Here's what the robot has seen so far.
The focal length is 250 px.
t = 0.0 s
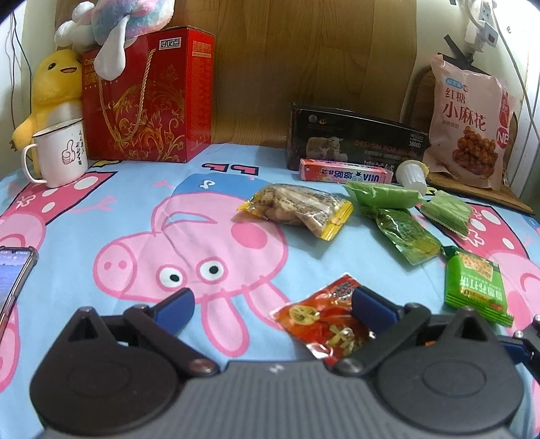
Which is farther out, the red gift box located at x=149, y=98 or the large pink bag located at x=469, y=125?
the large pink bag
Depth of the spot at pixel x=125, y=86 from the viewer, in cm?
around 26.8 centimetres
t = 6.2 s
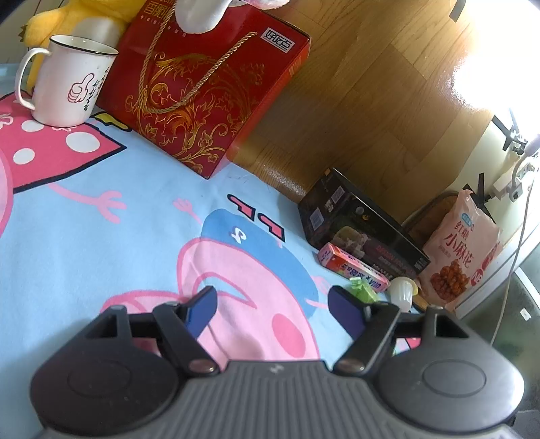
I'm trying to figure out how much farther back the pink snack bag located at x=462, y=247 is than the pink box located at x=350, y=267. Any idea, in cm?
around 11.3 centimetres
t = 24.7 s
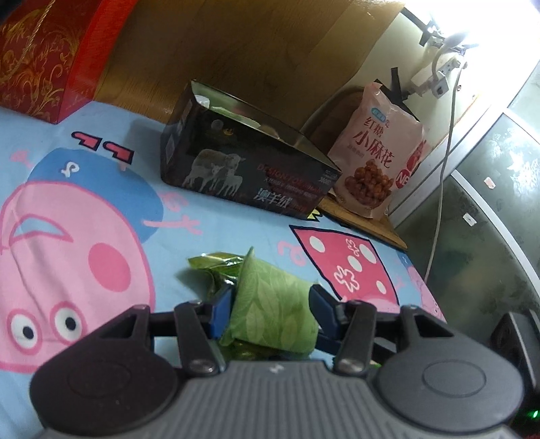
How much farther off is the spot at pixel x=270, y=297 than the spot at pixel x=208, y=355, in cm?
around 8.2 centimetres
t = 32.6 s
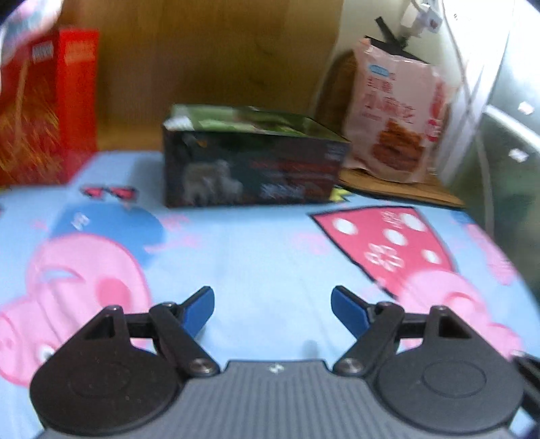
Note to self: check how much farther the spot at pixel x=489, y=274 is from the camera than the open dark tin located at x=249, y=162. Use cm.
around 3.9 centimetres
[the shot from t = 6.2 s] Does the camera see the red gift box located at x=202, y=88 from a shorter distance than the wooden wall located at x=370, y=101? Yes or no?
yes
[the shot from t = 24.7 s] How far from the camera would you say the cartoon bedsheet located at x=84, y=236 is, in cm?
around 13.4 centimetres
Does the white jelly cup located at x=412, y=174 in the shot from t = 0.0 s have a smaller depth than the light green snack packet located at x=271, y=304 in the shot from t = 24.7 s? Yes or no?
no
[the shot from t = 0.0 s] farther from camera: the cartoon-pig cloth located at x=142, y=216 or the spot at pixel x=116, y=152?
the spot at pixel x=116, y=152
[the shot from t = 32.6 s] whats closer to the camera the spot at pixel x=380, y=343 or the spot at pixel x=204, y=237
the spot at pixel x=380, y=343
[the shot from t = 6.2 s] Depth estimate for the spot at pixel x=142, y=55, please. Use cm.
around 20.5 centimetres
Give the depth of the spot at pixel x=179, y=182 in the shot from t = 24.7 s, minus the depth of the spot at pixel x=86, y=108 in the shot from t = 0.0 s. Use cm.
-5.8 centimetres
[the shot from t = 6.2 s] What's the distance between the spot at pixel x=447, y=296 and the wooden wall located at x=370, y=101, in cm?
around 42.6 centimetres
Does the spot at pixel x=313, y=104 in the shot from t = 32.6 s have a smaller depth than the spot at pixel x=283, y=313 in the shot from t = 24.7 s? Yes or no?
no
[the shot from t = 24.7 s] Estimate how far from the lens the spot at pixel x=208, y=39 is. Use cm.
around 26.6 centimetres
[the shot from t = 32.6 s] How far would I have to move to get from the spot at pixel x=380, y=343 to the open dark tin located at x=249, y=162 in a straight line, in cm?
around 21.0 centimetres
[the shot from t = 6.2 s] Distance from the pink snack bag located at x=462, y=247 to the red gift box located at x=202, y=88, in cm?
around 52.8 centimetres
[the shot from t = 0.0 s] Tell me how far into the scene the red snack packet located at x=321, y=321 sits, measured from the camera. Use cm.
around 14.4 centimetres
